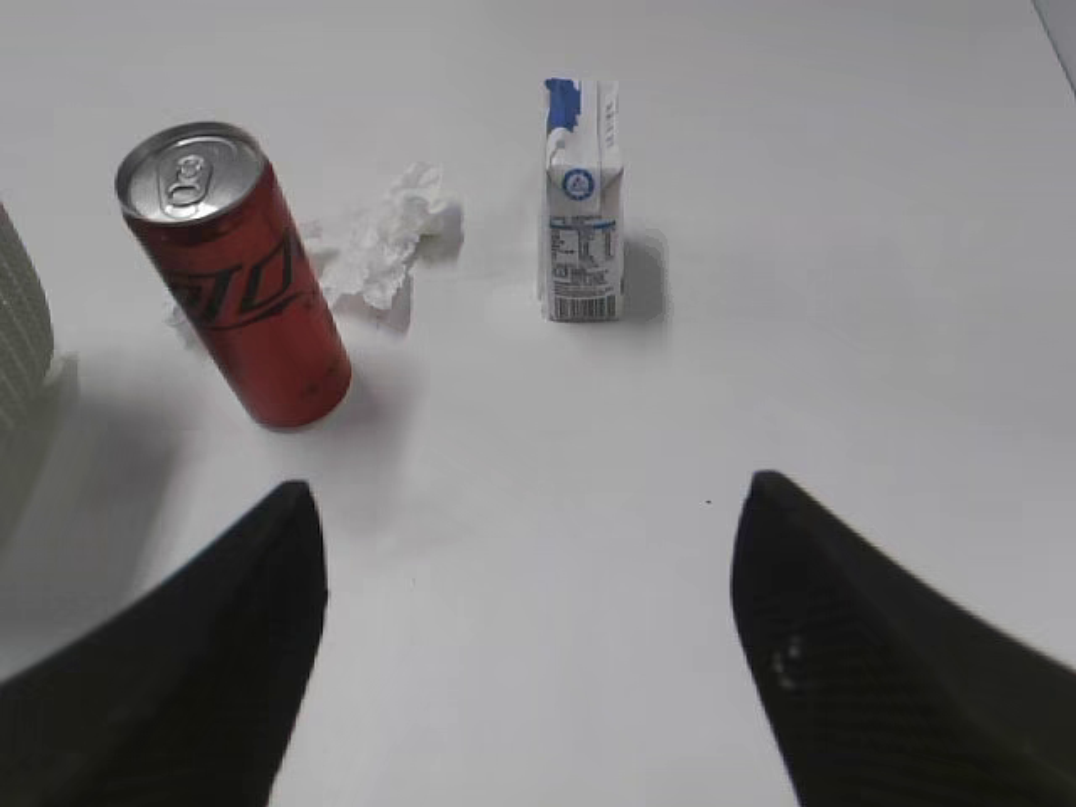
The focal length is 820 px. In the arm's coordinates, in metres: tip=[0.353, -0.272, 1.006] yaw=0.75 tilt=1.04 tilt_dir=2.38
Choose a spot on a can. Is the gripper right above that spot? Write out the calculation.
Can: at (204, 205)
Where the gripper would land: (585, 790)
Gap right in the picture ≈ -0.121 m
Gap up in the picture ≈ 0.170 m
Picture right, in the arm's axes = (cos(yaw), sin(yaw)) = (cos(0.75), sin(0.75)) = (0.732, 0.682)
Picture up, in the arm's axes = (-sin(yaw), cos(yaw)) = (-0.682, 0.732)
Move = gap right × picture right + gap up × picture up = -0.121 × (0.732, 0.682) + 0.170 × (-0.682, 0.732) = (-0.205, 0.042) m
New position = tip + move = (0.353, -0.272) + (-0.205, 0.042) = (0.148, -0.230) m
Distance to move = √((-0.205)² + 0.042²) = 0.209 m
Lined up (within 0.02 m)? 0.209 ≥ 0.02, so no
